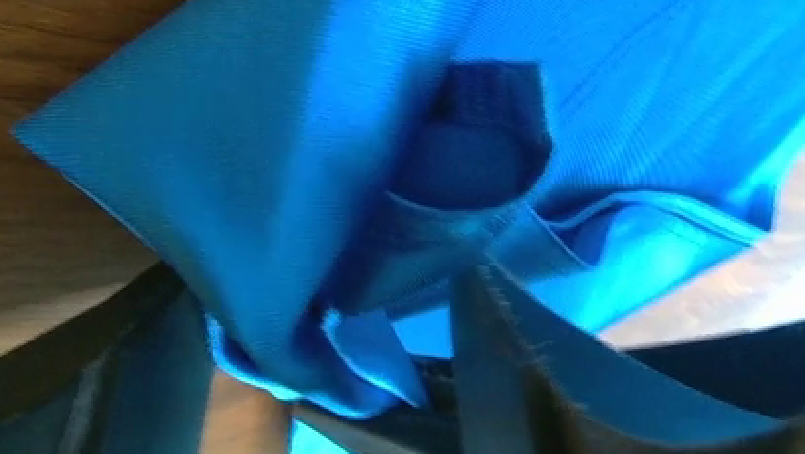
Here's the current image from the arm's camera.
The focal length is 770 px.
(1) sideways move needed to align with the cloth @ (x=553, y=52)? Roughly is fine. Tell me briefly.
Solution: Looks like 5 cm to the right.
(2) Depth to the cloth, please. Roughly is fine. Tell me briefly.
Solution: 17 cm.
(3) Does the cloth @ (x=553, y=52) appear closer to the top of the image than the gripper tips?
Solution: Yes.
